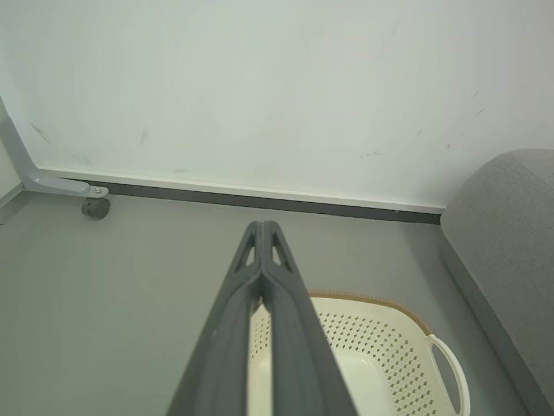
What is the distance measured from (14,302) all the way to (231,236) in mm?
478

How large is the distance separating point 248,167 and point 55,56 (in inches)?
19.27

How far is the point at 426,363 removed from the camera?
1.442 feet

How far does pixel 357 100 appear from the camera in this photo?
2.150ft

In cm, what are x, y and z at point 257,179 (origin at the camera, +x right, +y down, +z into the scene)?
(-5.3, -7.9, 77.1)

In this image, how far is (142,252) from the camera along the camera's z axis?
0.635m

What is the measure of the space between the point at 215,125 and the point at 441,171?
0.617 meters

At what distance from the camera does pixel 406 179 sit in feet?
2.599

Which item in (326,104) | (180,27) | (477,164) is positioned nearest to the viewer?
(180,27)

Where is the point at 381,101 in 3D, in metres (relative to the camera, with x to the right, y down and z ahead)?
(0.241, -0.245, 0.660)

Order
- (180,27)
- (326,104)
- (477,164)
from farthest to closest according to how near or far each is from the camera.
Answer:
(477,164) → (326,104) → (180,27)

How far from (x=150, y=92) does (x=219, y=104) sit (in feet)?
0.510

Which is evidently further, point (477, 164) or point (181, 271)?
point (477, 164)

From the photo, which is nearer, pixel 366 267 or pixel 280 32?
pixel 280 32

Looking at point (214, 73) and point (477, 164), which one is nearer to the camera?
point (214, 73)

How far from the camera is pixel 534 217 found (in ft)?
1.633

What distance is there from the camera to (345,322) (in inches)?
19.77

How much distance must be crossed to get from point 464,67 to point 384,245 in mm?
458

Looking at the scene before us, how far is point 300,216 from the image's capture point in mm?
832

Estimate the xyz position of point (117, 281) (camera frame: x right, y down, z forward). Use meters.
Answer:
(-0.344, 0.157, 0.569)

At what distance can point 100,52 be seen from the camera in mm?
559

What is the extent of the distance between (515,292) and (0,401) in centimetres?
89.1

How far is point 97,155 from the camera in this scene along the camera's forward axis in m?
0.694
